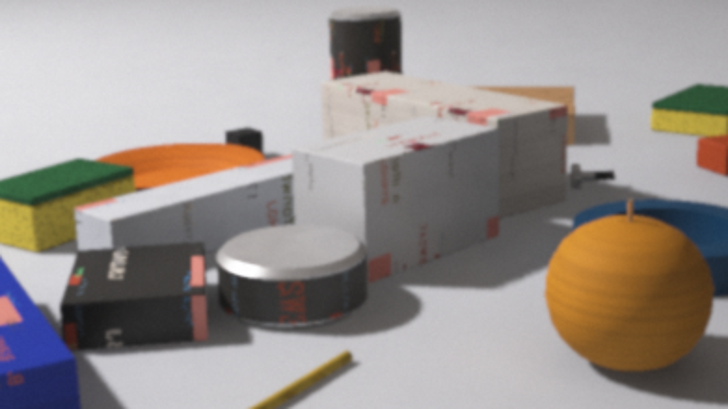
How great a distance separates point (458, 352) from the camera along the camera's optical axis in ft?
1.818

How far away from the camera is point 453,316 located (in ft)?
1.964

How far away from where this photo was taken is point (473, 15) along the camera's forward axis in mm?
1934

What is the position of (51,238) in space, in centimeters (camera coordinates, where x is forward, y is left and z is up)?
(72.5, 21.1, -2.3)

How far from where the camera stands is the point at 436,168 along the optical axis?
26.52 inches

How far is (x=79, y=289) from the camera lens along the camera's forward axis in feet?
1.892

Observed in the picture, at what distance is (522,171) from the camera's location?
771 millimetres

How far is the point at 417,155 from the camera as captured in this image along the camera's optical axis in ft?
2.163

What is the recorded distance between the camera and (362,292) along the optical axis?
0.604m

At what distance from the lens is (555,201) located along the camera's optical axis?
799mm
